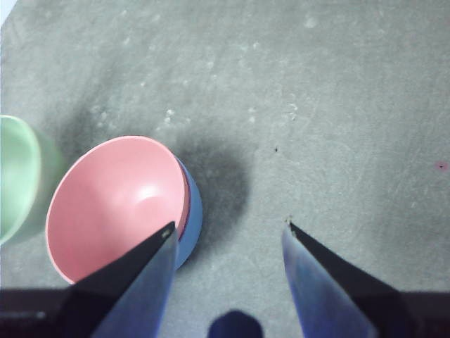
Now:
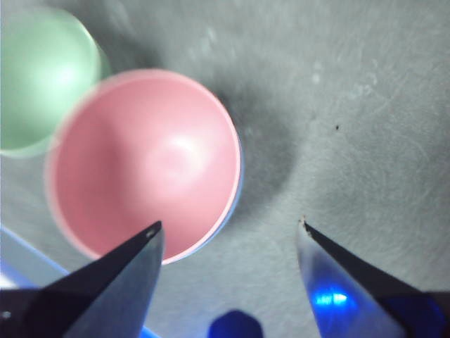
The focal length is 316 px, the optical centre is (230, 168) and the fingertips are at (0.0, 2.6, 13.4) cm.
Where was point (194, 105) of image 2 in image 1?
[150, 157]
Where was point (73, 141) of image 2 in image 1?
[62, 206]
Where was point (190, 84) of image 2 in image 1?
[145, 141]
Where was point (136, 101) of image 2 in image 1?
[109, 163]
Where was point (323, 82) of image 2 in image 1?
[258, 120]
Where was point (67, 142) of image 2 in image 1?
[57, 207]
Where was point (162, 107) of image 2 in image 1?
[131, 166]
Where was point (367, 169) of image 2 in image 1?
[307, 174]
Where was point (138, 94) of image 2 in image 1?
[109, 157]
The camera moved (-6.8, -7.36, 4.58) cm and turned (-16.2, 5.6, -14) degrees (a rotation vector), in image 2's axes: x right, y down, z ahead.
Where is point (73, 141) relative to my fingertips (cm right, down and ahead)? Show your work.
In image 1: (62, 206)
Lens distortion: small
Without the rotation = (62, 206) rotated by (16.2, -5.6, 14) degrees = (22, 67)
Disparity in y = 67 - 141 = -74 px
Pixels from centre = 67 - 168 = -101 px
Depth = (focal length · move down - pixels from centre · move ahead) / disparity = (316 · (-7.36) - (-101) · 4.58) / (-74) = (-2325.76 - (-462.58)) / (-74) = -1863.18 / (-74) = 25.2 cm
Right of the camera = (x - centre x) · depth / focal length = (73 - 230) · 25.2 / 316 = -12.5 cm
Down from the camera = (y - centre y) · depth / focal length = (141 - 168) · 25.2 / 316 = -2.2 cm
From the fingertips = (right, down, depth) - fingertips = (-12.5, -2.2, 25.2) - (0.0, 2.6, 13.4) = (-12.5, -4.8, 11.8) cm
Between the fingers? no
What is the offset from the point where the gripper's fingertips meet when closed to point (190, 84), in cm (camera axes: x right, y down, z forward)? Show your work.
In image 1: (145, 141)
Lens distortion: small
Without the rotation = (145, 141) rotated by (16.2, -5.6, 14) degrees = (125, 18)
Disparity in y = 18 - 84 = -66 px
Pixels from centre = 18 - 168 = -150 px
Depth = (focal length · move down - pixels from centre · move ahead) / disparity = (316 · (-7.36) - (-150) · 4.58) / (-66) = (-2325.76 - (-687)) / (-66) = -1638.76 / (-66) = 24.8 cm
Right of the camera = (x - centre x) · depth / focal length = (190 - 230) · 24.8 / 316 = -3.1 cm
Down from the camera = (y - centre y) · depth / focal length = (84 - 168) · 24.8 / 316 = -6.6 cm
From the fingertips = (right, down, depth) - fingertips = (-3.1, -6.6, 24.8) - (0.0, 2.6, 13.4) = (-3.1, -9.2, 11.4) cm
Between the fingers? no
